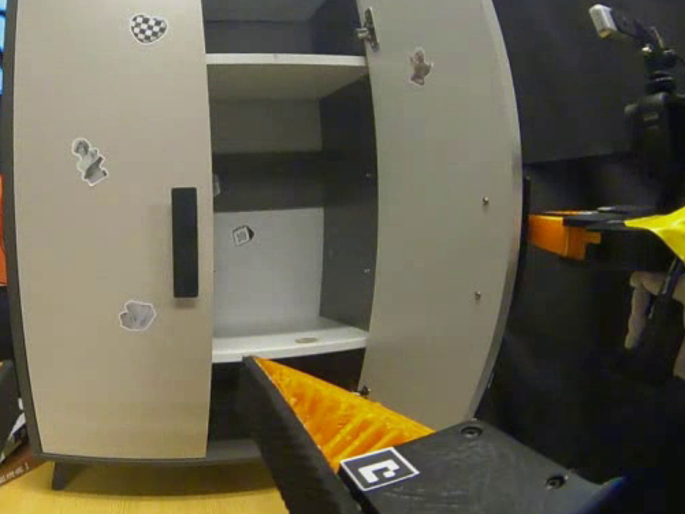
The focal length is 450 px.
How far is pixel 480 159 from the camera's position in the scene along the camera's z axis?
39.7cm

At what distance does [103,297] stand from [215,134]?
0.41 meters

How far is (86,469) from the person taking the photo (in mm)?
651

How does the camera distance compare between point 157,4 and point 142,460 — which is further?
point 142,460

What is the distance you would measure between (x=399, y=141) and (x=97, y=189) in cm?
37.4

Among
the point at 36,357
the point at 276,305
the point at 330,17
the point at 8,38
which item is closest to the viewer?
the point at 8,38

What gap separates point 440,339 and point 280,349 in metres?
0.24

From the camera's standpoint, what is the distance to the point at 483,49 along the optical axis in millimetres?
353

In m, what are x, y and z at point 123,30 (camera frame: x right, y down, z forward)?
(-0.244, -0.313, 0.413)

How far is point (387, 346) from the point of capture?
59.4 centimetres

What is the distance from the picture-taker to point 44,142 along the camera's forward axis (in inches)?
15.78

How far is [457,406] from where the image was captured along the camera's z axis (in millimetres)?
438

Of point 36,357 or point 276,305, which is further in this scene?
point 276,305

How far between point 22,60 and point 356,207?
21.32 inches

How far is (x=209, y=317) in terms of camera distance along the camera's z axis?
54.3 centimetres

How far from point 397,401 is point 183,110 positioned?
0.50 metres

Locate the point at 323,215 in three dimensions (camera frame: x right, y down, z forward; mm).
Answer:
(-37, -89, 842)

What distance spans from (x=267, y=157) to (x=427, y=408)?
55.3 cm

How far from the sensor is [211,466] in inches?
29.99

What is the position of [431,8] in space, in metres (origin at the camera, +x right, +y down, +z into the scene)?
(0.124, -0.274, 0.396)

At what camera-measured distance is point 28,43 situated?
1.187ft

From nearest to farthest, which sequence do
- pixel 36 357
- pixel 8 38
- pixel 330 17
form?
pixel 8 38 < pixel 36 357 < pixel 330 17
